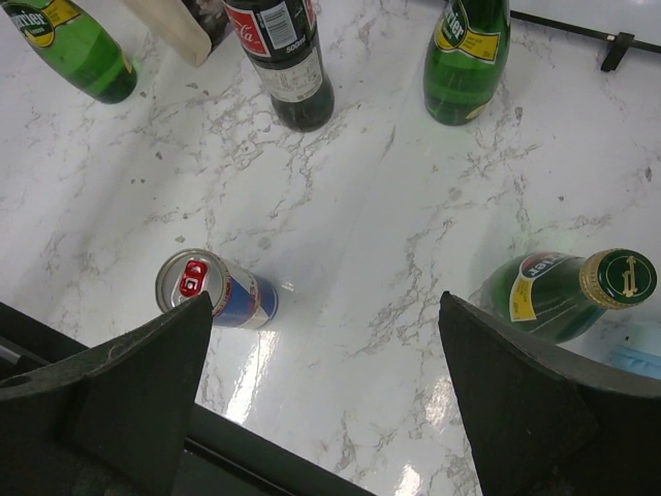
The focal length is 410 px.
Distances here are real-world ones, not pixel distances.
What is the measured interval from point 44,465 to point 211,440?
1.157 feet

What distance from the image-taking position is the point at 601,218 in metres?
0.367

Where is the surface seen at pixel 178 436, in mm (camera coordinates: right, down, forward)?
(-44, 55, 118)

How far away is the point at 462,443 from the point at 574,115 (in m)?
0.327

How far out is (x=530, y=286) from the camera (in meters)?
0.248

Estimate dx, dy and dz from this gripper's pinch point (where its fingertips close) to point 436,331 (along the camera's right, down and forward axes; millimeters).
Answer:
(100, 54, 218)

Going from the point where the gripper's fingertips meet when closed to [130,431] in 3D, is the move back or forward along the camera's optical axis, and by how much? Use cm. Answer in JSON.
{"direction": "back", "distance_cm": 5.7}

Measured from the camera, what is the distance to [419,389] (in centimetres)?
35.8

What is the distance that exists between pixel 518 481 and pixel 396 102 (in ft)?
1.295

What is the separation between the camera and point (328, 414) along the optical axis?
36.6cm

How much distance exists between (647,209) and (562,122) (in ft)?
0.362

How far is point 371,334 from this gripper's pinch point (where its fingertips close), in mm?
237

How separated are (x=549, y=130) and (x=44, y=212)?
55.2 cm

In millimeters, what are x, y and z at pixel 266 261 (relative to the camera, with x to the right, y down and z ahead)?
(-62, 13, 406)

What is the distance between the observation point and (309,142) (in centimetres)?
42.8

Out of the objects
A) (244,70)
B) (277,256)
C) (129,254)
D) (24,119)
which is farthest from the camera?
(24,119)

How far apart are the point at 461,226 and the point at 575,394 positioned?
335mm

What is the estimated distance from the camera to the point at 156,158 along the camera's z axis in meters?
0.452

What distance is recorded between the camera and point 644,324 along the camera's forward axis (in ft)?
0.940

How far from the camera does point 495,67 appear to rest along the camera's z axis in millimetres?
325

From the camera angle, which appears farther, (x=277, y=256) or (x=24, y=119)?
(x=24, y=119)

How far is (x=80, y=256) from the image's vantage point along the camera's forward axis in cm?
44.0

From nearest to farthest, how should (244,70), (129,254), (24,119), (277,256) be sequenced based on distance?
(277,256) → (129,254) → (244,70) → (24,119)

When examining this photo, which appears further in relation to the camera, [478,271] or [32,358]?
[32,358]

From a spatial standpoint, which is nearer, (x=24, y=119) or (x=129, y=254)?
(x=129, y=254)

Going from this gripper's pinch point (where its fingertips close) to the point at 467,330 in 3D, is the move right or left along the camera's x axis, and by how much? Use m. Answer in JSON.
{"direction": "right", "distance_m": 0.042}

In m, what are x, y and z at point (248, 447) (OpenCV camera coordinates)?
(-0.075, 0.185, 0.374)
